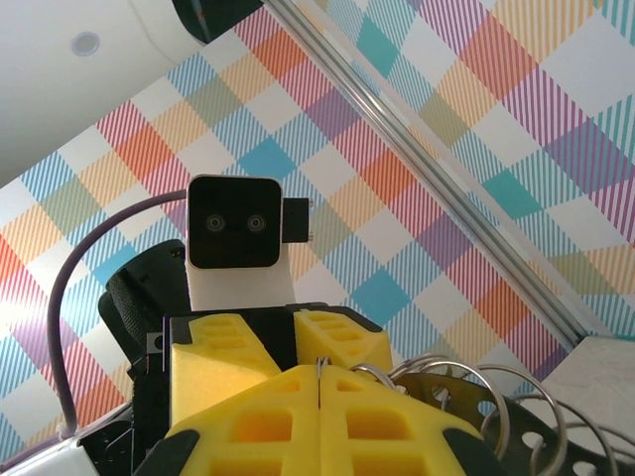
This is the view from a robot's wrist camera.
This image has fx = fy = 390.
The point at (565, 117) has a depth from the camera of 48.1 cm.
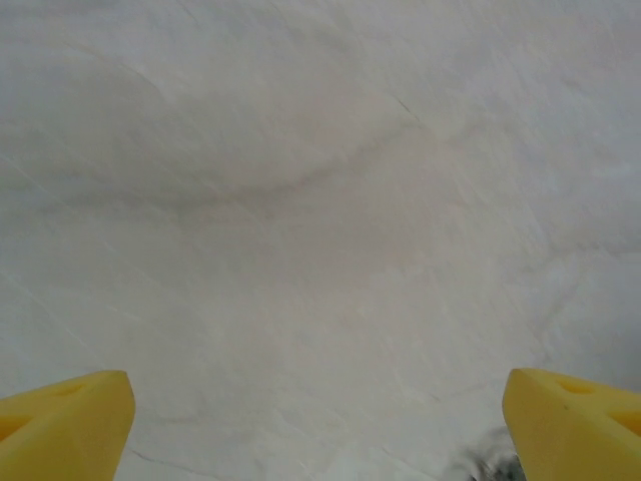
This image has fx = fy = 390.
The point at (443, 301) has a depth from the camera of 25.0 cm.
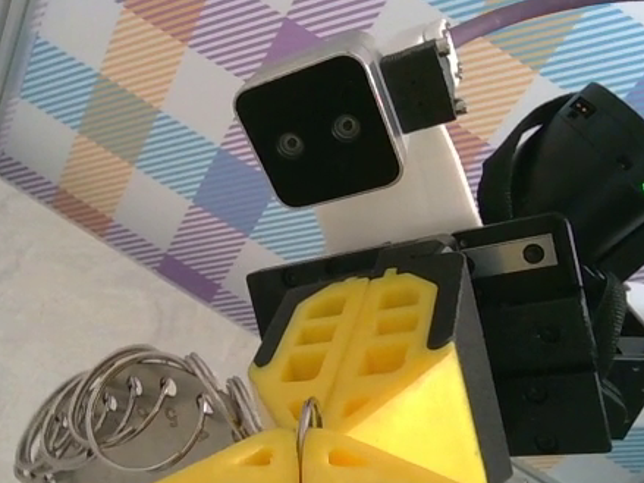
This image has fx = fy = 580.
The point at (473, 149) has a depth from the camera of 66.0 cm.
